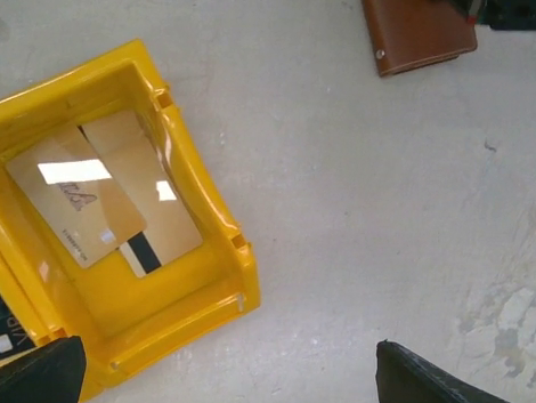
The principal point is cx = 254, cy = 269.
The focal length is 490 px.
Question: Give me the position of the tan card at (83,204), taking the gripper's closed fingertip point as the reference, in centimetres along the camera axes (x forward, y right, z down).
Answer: (18.3, -10.7, -6.8)

